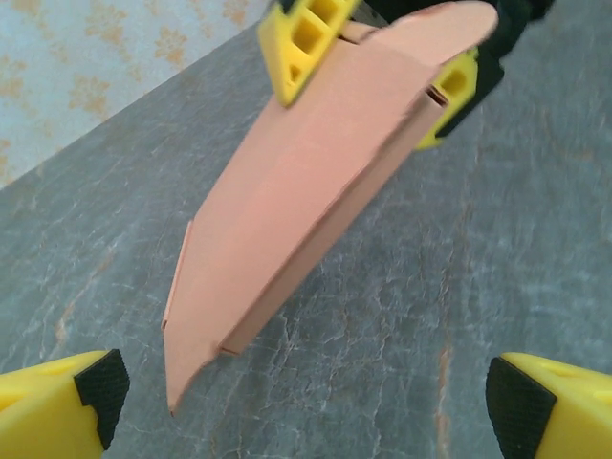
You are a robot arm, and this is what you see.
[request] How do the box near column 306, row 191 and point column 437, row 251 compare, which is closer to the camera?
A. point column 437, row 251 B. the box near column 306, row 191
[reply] B
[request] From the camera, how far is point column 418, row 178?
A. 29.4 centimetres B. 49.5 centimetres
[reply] A
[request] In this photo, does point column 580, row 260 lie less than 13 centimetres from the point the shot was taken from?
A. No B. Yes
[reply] A
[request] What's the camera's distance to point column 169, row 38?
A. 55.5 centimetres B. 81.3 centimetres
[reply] A
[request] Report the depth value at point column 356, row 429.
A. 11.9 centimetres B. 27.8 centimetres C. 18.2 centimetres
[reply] C
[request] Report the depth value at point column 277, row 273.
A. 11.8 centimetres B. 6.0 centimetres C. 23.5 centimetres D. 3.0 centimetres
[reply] A
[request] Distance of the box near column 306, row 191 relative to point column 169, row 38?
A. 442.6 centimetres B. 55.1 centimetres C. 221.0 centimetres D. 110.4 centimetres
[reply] B
